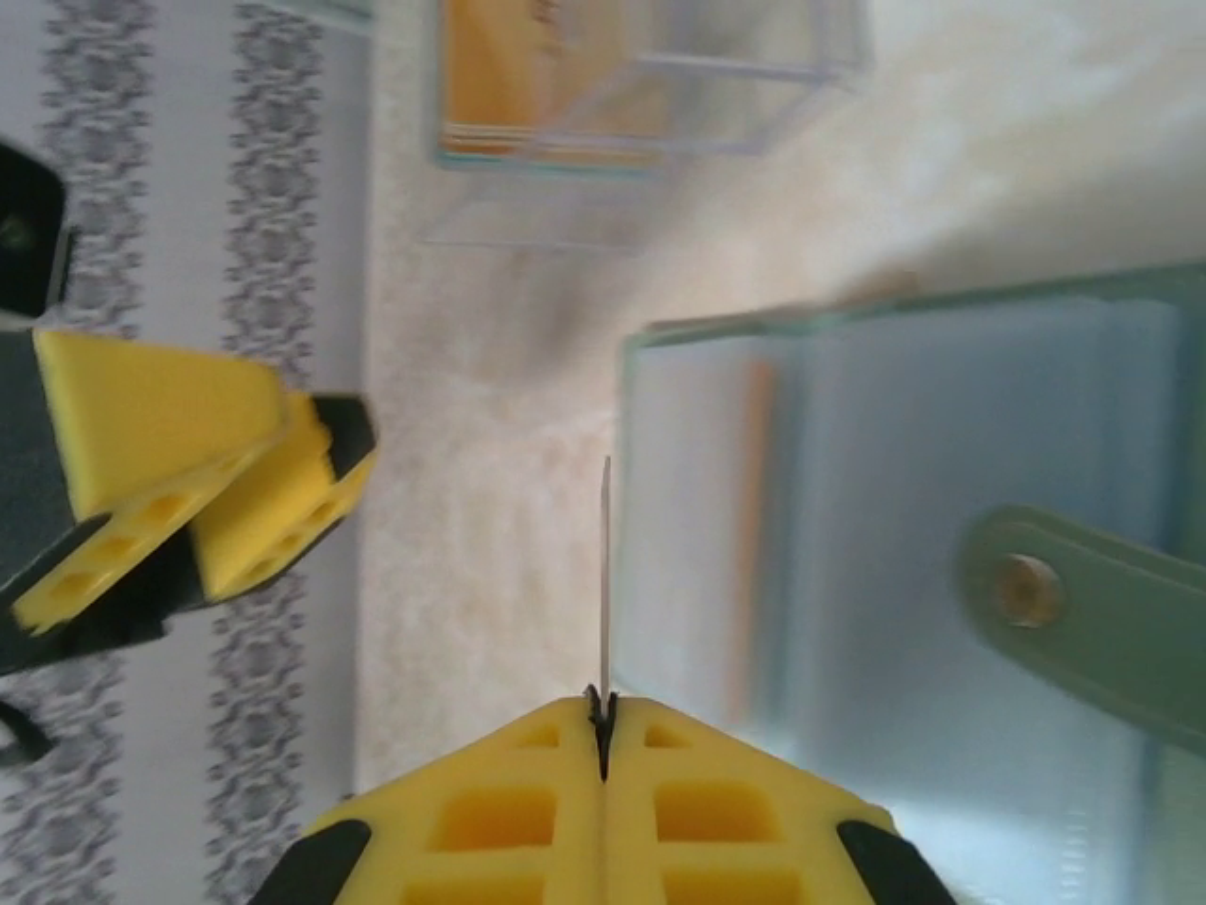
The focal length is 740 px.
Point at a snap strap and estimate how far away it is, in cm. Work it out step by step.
Pixel: (1084, 604)
Opposite edges: (1066, 688), (1131, 544)
Span in pixels = √((1131 − 1066)² + (688 − 544)²) = 158 px
Actual span ≈ 2.1 cm
Distance from the camera = focal length × actual span / span in pixels = 740 × 2.1 / 158 = 9.8 cm
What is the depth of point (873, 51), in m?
0.15
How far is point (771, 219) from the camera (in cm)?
17.8
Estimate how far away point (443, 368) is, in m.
0.41
